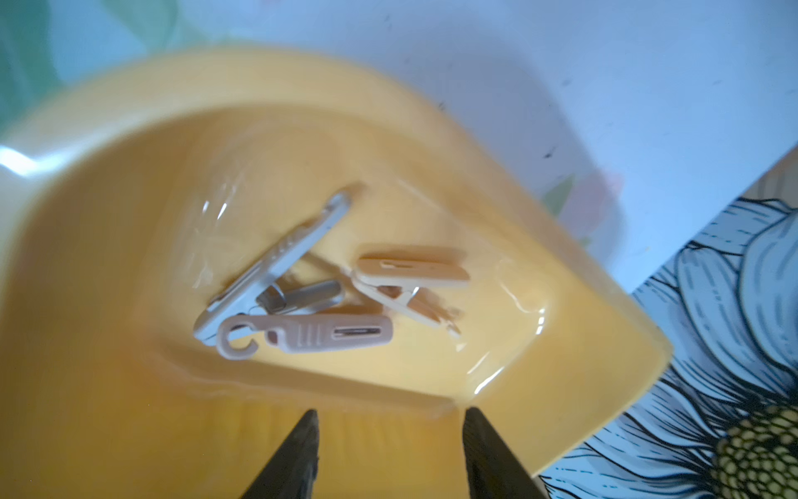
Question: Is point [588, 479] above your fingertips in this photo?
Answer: No.

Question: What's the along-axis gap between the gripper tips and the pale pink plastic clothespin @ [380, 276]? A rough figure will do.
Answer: 4 cm more.

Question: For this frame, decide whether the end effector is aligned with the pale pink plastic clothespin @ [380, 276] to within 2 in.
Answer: Yes

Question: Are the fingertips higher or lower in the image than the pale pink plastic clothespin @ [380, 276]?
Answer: In the image, the fingertips appear lower than the pale pink plastic clothespin @ [380, 276].

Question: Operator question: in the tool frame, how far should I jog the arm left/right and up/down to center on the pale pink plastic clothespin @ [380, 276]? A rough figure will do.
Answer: Move 1 cm left and 3 cm up.

